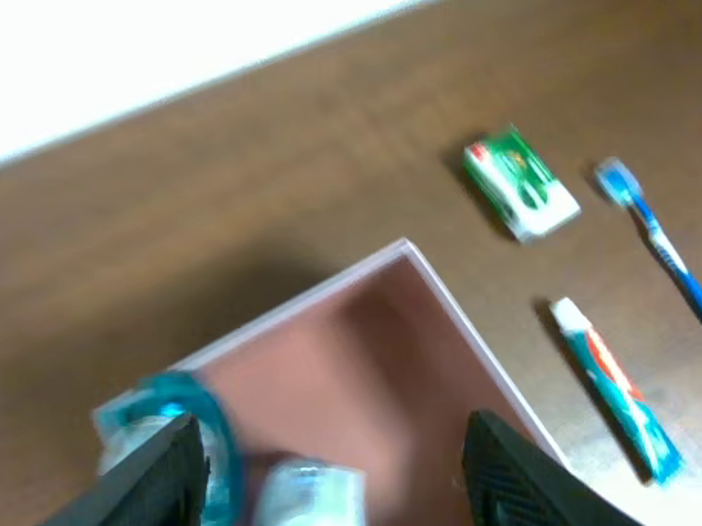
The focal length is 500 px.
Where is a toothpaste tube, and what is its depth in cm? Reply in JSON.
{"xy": [653, 445], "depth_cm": 36.0}
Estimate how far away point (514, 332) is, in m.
0.39
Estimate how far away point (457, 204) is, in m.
0.43
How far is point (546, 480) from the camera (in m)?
0.07
